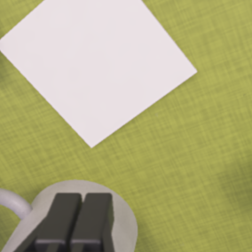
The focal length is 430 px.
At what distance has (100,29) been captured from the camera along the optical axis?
25.3 centimetres

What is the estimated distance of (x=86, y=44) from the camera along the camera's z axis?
25.8 centimetres

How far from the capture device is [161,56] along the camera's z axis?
0.831 feet

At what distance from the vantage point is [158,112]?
0.27 m

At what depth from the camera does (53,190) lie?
29.8 centimetres

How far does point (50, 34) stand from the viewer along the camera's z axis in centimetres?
25.9

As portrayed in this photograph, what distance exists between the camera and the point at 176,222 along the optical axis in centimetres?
30.5
